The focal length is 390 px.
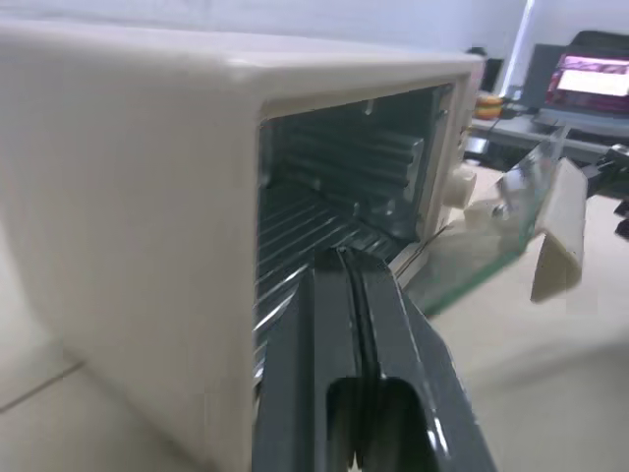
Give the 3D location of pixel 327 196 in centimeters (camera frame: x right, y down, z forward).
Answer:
(1.4, -4.3, 40.6)

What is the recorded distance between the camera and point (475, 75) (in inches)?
12.08

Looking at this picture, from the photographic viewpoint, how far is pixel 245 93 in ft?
0.310

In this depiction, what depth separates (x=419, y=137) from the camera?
33.6 centimetres

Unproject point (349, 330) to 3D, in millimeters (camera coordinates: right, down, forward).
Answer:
(6, 15, 63)

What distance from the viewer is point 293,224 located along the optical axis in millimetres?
355

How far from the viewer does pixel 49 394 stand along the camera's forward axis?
0.220 metres

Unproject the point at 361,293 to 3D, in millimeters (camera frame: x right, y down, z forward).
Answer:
(8, 10, 70)

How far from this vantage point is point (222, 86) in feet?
0.312

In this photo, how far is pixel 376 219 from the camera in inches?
14.93

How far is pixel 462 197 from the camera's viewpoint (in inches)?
14.33

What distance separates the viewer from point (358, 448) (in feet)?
0.210
